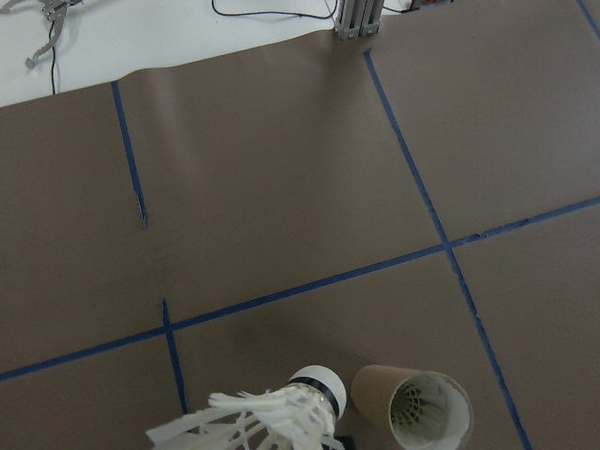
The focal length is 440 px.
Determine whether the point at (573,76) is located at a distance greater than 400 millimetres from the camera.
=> Yep.
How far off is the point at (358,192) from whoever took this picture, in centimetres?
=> 62.2
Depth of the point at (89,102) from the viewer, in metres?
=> 0.661
